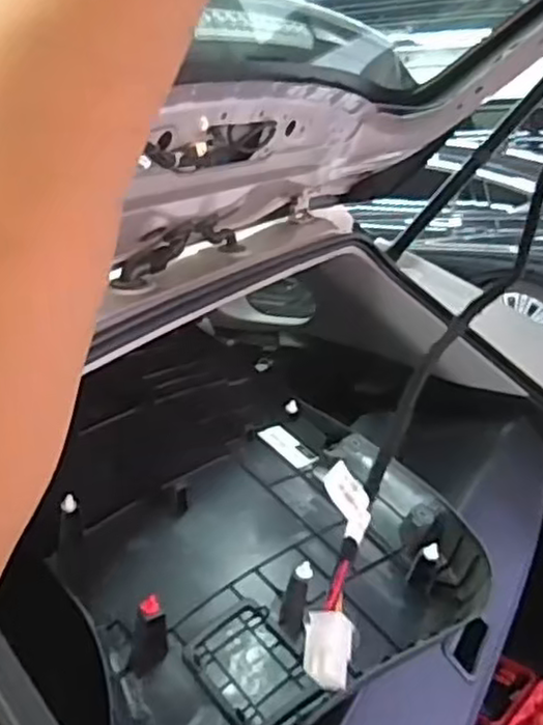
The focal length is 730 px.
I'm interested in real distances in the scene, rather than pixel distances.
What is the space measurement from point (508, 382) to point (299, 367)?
448 mm

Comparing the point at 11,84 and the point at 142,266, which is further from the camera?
the point at 142,266

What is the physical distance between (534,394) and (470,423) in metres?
0.175

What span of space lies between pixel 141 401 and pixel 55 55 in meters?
1.024

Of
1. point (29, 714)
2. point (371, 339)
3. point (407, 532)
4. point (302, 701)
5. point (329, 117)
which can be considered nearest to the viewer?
point (29, 714)

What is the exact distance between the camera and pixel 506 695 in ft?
4.564

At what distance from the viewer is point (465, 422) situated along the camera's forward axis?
61.19 inches

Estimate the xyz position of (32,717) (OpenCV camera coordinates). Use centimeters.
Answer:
(-18.0, 26.4, 56.7)

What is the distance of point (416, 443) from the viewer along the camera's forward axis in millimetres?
1605

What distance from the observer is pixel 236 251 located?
111.3 centimetres

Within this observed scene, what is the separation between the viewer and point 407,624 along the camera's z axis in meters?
0.913

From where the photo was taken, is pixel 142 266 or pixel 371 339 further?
pixel 371 339

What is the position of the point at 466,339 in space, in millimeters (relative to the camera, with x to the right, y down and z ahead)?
(378, -48, 1426)

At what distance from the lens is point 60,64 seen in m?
0.151

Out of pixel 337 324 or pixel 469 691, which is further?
pixel 337 324

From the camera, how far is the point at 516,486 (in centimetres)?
129.6

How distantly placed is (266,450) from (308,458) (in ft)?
0.209

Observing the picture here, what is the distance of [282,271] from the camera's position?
124.8 centimetres

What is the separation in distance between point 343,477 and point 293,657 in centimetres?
60.7

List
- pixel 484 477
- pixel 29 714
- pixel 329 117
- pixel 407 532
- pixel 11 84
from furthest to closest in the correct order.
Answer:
pixel 484 477 → pixel 329 117 → pixel 407 532 → pixel 29 714 → pixel 11 84

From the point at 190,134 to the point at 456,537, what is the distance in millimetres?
642

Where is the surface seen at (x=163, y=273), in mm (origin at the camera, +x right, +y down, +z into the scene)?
(-144, -120, 951)

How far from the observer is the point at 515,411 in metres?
1.428
